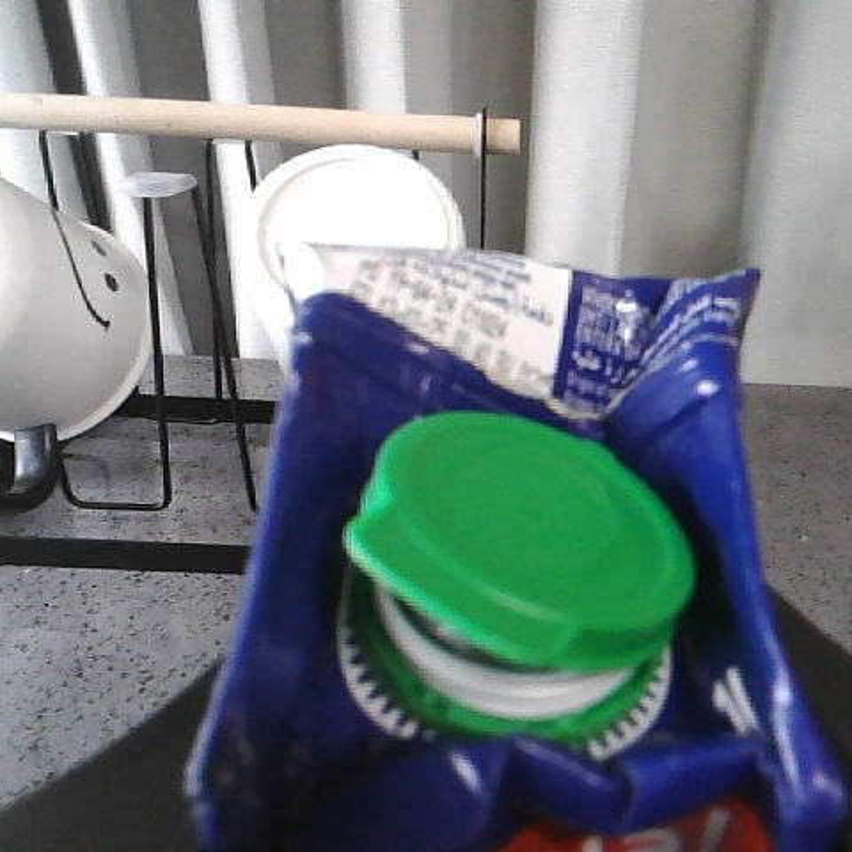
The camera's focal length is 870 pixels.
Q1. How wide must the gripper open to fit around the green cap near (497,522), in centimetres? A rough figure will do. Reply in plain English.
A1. Measured across, the green cap near (497,522) comes to 3 cm.

